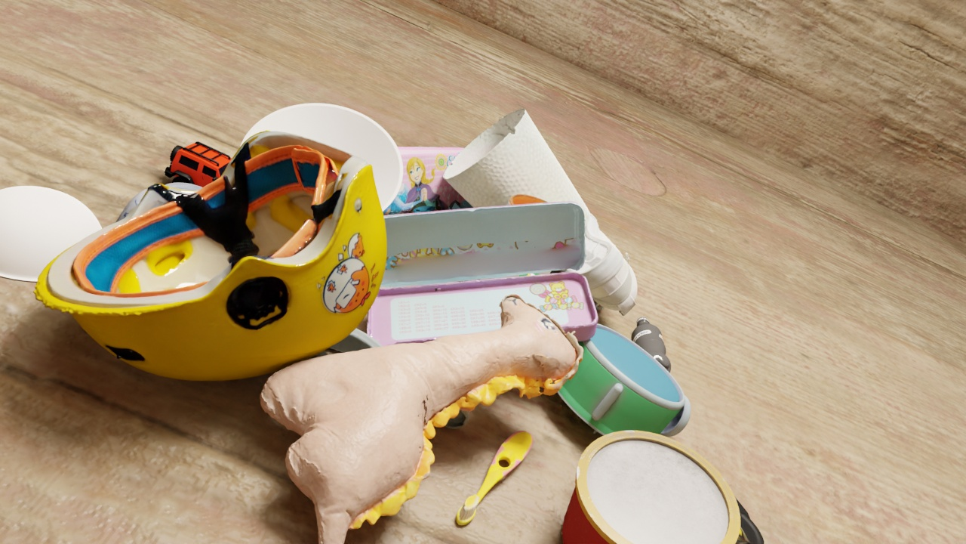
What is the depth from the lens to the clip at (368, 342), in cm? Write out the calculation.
Edge pixels: (339, 342), (468, 417)
Actual size parallel to the image plane ≈ 12.5 cm
Size in pixels = √((468 - 339)² + (417 - 342)²) = 149 px
Focal length ≈ 690 px
Distance = focal length × actual size / size in pixels = 690 × 12.5 / 149 = 57.9 cm
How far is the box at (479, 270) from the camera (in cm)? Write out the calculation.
Edge pixels: (367, 314), (595, 308)
Actual size parallel to the image plane ≈ 21.4 cm
Size in pixels = √((595 - 367)² + (314 - 308)²) = 228 px
Distance = focal length × actual size / size in pixels = 690 × 21.4 / 228 = 64.8 cm
